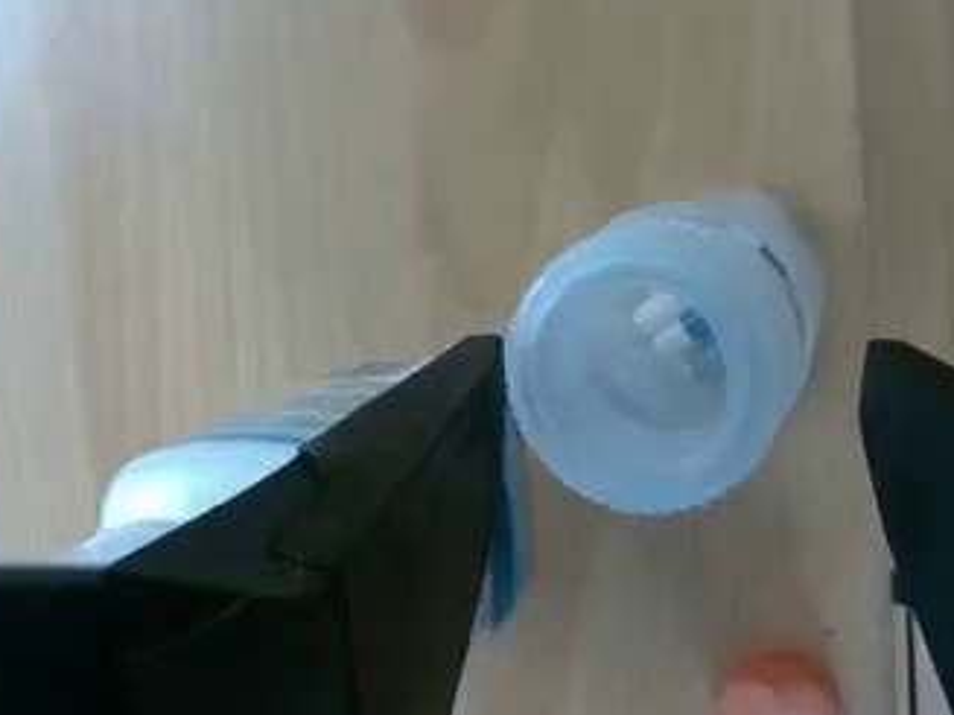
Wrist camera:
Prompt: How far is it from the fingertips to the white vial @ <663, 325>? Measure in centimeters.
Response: 0.9 cm.

